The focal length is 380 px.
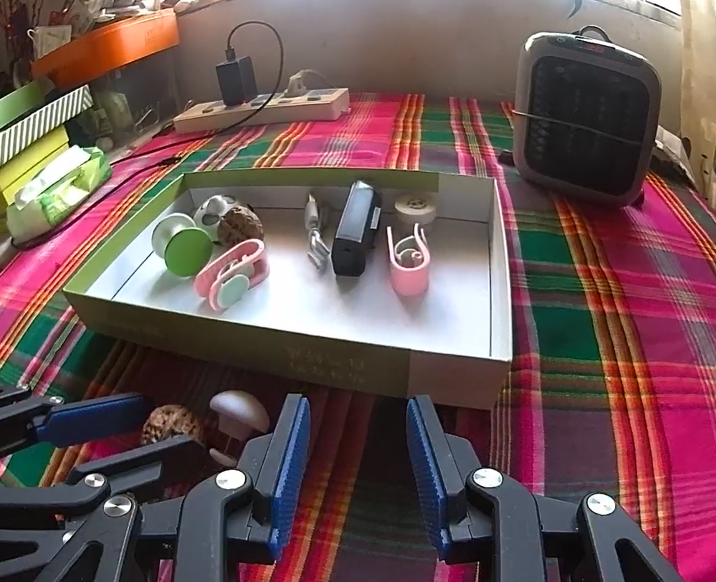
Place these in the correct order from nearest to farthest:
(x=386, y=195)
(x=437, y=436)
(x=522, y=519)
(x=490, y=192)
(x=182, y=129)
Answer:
(x=522, y=519) → (x=437, y=436) → (x=490, y=192) → (x=386, y=195) → (x=182, y=129)

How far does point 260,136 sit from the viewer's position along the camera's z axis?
1.388 feet

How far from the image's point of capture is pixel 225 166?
0.364 meters

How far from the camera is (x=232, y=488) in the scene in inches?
2.83

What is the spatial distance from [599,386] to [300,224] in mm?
210

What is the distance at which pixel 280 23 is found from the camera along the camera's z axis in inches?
20.43

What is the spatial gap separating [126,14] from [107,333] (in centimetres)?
53.1

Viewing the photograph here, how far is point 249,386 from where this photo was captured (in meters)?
0.171

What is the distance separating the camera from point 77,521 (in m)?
0.070

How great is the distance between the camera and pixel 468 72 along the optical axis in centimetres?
50.5

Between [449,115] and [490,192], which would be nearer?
[490,192]

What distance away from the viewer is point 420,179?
9.48 inches

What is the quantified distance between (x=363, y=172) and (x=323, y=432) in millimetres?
169

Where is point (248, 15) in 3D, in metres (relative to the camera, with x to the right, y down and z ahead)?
(-0.184, -0.474, 0.515)

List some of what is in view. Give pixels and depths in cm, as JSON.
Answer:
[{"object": "tissue pack", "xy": [58, 185], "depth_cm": 32.8}, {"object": "grey heater", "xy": [585, 116], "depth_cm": 22.7}, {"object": "power strip", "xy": [305, 108], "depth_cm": 43.7}]

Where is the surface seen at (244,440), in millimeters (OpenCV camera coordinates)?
(-46, 60, 143)

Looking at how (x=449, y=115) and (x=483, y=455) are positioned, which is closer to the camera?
(x=483, y=455)

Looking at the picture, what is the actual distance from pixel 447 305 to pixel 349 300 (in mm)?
52
